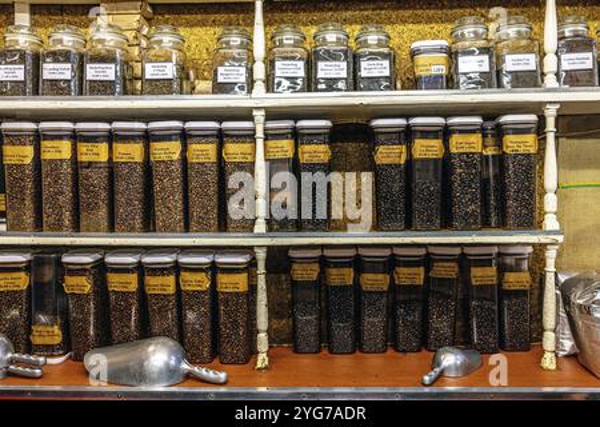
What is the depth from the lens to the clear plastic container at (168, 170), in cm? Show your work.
Edges: (165, 121), (168, 232)
True size parallel to the image plane ≈ 33.5 cm
Size in pixels = √((168 - 165)² + (232 - 121)²) = 111 px
Focal length ≈ 540 px
Depth = focal length · true size / size in pixels = 540 · 33.5 / 111 = 163.0 cm
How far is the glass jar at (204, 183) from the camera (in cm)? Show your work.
Edges: (202, 121), (202, 232)
True size parallel to the image plane ≈ 33.2 cm
Size in pixels = 232 - 121 = 111 px
Depth = focal length · true size / size in pixels = 540 · 33.2 / 111 = 161.5 cm
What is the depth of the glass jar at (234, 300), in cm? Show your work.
Edges: (234, 250), (237, 364)
True size parallel to the image plane ≈ 33.9 cm
Size in pixels = √((237 - 234)² + (364 - 250)²) = 114 px
Depth = focal length · true size / size in pixels = 540 · 33.9 / 114 = 160.6 cm
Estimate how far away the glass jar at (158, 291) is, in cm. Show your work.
Edges: (158, 251), (162, 336)
True size parallel to the image plane ≈ 25.6 cm
Size in pixels = √((162 - 158)² + (336 - 251)²) = 85 px
Depth = focal length · true size / size in pixels = 540 · 25.6 / 85 = 162.6 cm
